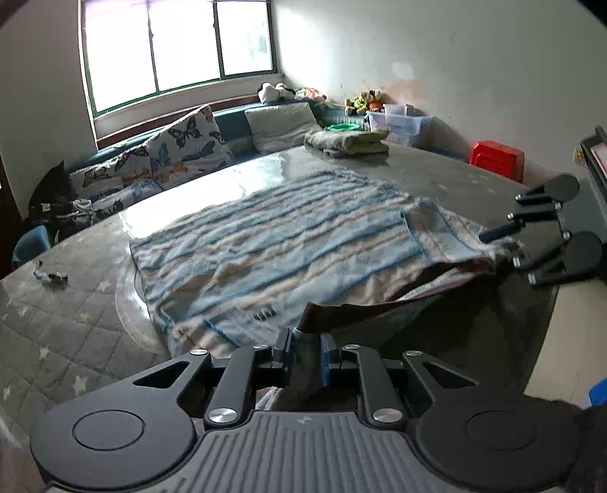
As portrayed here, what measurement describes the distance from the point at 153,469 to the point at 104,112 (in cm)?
293.9

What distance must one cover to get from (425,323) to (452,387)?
167 millimetres

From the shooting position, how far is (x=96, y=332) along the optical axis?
0.249m

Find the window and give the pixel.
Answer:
[175, 46]

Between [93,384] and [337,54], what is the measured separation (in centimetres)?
269.2

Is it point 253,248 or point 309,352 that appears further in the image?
point 253,248

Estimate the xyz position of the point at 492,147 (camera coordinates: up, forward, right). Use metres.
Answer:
(0.645, 1.191, 1.010)

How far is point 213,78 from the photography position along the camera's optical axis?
7.588 feet

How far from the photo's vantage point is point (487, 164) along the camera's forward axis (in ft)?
4.083

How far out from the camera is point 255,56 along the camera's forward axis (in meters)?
2.430

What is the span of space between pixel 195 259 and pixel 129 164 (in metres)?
1.639

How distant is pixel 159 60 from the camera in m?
1.891

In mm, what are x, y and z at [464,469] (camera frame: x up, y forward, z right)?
(-40, 38, 31)

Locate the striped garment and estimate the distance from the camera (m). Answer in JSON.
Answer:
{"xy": [273, 243], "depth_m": 0.357}

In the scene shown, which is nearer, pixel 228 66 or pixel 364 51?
pixel 364 51

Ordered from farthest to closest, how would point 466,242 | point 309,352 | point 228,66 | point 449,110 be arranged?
point 228,66 → point 449,110 → point 466,242 → point 309,352

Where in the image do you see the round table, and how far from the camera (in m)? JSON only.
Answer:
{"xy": [68, 322], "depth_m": 0.260}

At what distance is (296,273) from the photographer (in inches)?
11.91

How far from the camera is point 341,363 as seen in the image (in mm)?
104

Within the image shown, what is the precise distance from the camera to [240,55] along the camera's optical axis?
7.648ft
